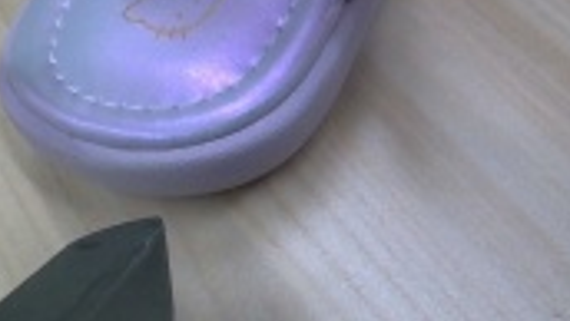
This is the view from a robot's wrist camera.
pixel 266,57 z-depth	4.5 inches
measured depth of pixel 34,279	3.0 inches
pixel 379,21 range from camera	5.2 inches
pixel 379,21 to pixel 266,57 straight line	1.1 inches
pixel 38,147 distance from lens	4.6 inches
